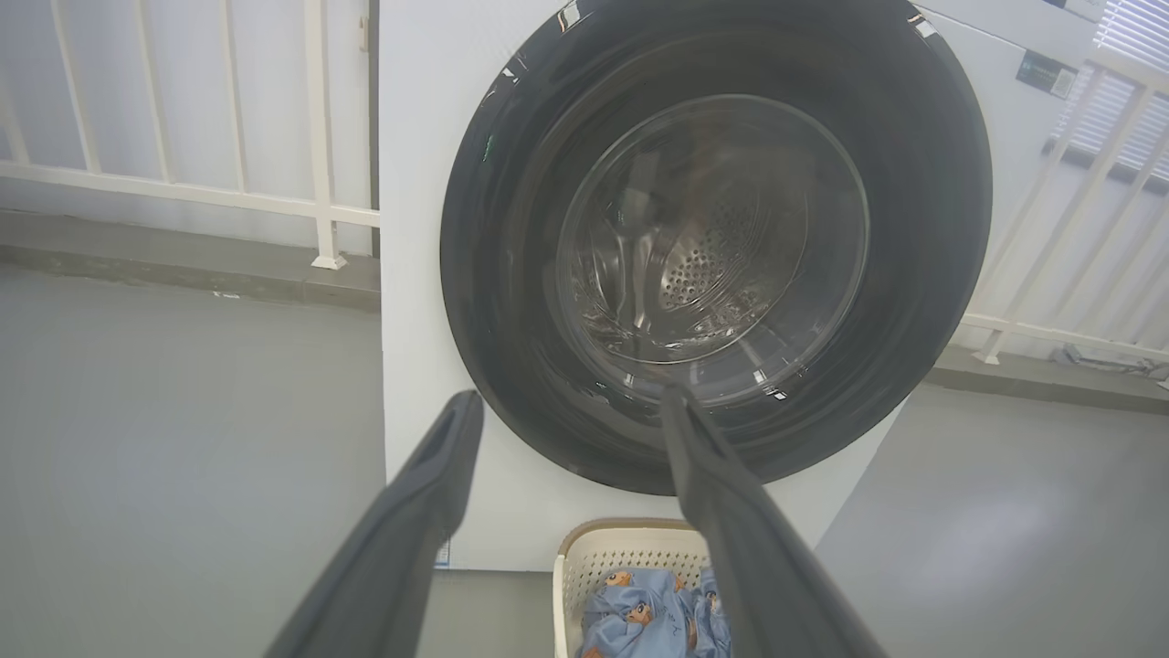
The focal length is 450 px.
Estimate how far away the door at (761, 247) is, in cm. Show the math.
Real size ≈ 45.4 cm
Edges: (440, 247), (985, 247)
Size in the image = 985 - 440 = 545 px
Distance from the camera = focal length × real size / size in the image = 450 × 45.4 / 545 = 37.5 cm
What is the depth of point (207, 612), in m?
0.48
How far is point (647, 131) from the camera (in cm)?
35.6
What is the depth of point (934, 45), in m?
0.30
